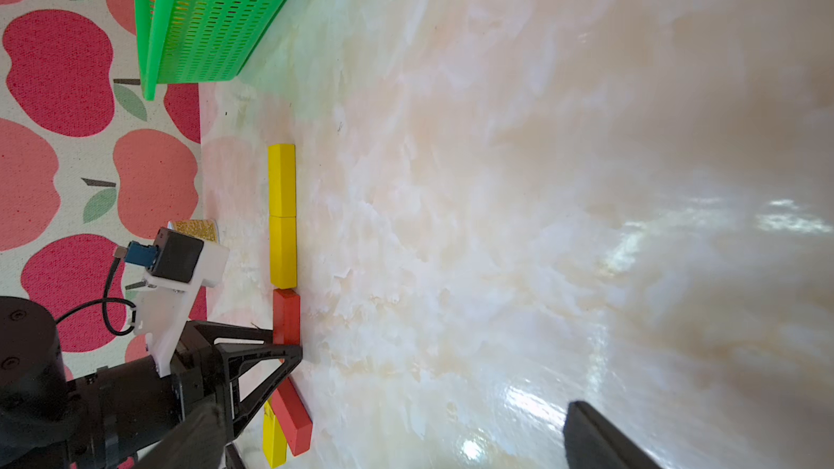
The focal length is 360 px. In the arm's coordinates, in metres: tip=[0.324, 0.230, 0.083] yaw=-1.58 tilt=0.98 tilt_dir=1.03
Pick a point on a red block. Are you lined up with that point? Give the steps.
Red block: at (285, 297)
Where the gripper would land if lowered vertically: (537, 359)
Error right in the picture: about -0.233 m
Error up in the picture: about -0.018 m, after correcting for the viewing angle (in raw pixels, the point is above the landing spot)
Picture right, in the arm's axes = (cos(yaw), sin(yaw)) = (cos(-1.58), sin(-1.58)) = (-0.009, -1.000)
Picture up, in the arm's axes = (-sin(yaw), cos(yaw)) = (1.000, -0.009)
Move = error right * picture right + error up * picture up = -0.233 * (-0.009, -1.000) + (-0.018) * (1.000, -0.009) = (-0.016, 0.233) m
Goal = tip + move = (0.324, 0.230) + (-0.016, 0.233) = (0.308, 0.463) m
Length of the move = sqrt((-0.016)^2 + 0.233^2) = 0.234 m
Lined up (within 0.02 m)? 0.234 >= 0.02, so no
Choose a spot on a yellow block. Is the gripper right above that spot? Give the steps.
Yellow block: at (282, 151)
Where the gripper would land if lowered vertically: (537, 359)
Error right in the picture: about -0.232 m
Error up in the picture: about 0.103 m
Picture right, in the arm's axes = (cos(yaw), sin(yaw)) = (cos(-1.58), sin(-1.58)) = (-0.009, -1.000)
Picture up, in the arm's axes = (-sin(yaw), cos(yaw)) = (1.000, -0.009)
Move = error right * picture right + error up * picture up = -0.232 * (-0.009, -1.000) + 0.103 * (1.000, -0.009) = (0.105, 0.231) m
Goal = tip + move = (0.324, 0.230) + (0.105, 0.231) = (0.429, 0.461) m
Length of the move = sqrt(0.105^2 + 0.231^2) = 0.254 m
Lined up (within 0.02 m)? 0.254 >= 0.02, so no
